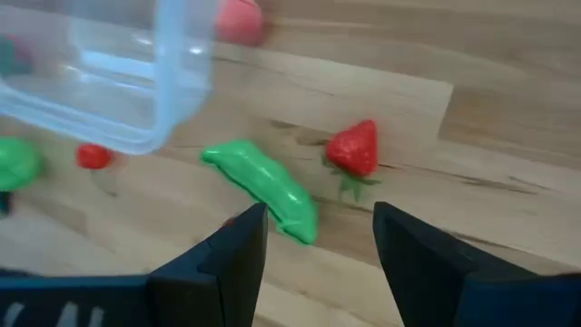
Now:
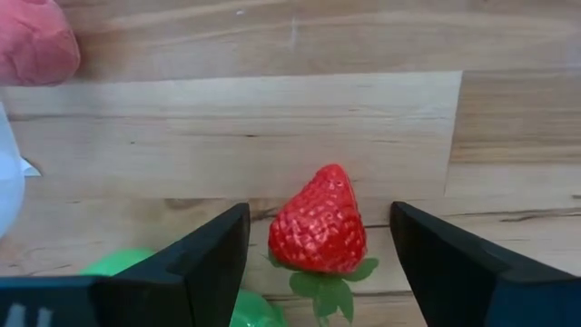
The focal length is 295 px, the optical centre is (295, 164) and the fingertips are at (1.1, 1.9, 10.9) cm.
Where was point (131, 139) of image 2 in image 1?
[268, 82]
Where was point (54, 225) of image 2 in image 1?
[211, 121]
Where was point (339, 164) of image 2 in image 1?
[373, 120]
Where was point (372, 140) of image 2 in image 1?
[396, 111]
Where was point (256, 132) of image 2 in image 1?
[334, 93]
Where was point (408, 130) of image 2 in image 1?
[417, 110]
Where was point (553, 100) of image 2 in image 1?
[506, 112]
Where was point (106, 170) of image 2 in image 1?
[249, 96]
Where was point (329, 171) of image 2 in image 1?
[366, 122]
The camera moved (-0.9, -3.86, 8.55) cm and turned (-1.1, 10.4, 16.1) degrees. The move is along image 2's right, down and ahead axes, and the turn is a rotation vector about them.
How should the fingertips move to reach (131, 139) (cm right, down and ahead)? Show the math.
Same point in image 1: (268, 82)
Lens distortion: small
Without the rotation = (268, 82) rotated by (1.1, -10.4, -16.1) degrees = (189, 91)
Disparity in x = 189 - 131 = 58 px
Pixels from centre = 189 - 295 = -106 px
Depth = (focal length * move right - pixels from centre * move ahead) / disparity = (295 * (-0.9) - (-106) * 8.55) / 58 = (-265.5 - (-906.3)) / 58 = 640.8 / 58 = 11.0 cm
Right of the camera = (x - centre x) * depth / focal length = (131 - 295) * 11.0 / 295 = -6.1 cm
Down from the camera = (y - centre y) * depth / focal length = (139 - 164) * 11.0 / 295 = -0.9 cm
From the fingertips = (right, down, depth) - fingertips = (-6.1, -0.9, 11.0) - (1.1, 1.9, 10.9) = (-7.2, -2.8, 0.1) cm
Between the fingers? no
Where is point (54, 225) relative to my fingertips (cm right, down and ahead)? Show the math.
Same point in image 1: (211, 121)
Lens distortion: small
Without the rotation = (211, 121) rotated by (1.1, -10.4, -16.1) degrees = (139, 147)
Disparity in x = 139 - 54 = 85 px
Pixels from centre = 139 - 295 = -156 px
Depth = (focal length * move right - pixels from centre * move ahead) / disparity = (295 * (-0.9) - (-156) * 8.55) / 85 = (-265.5 - (-1333.8)) / 85 = 1068.3 / 85 = 12.6 cm
Right of the camera = (x - centre x) * depth / focal length = (54 - 295) * 12.6 / 295 = -10.3 cm
Down from the camera = (y - centre y) * depth / focal length = (225 - 164) * 12.6 / 295 = 2.6 cm
From the fingertips = (right, down, depth) - fingertips = (-10.3, 2.6, 12.6) - (1.1, 1.9, 10.9) = (-11.4, 0.7, 1.7) cm
Between the fingers? no
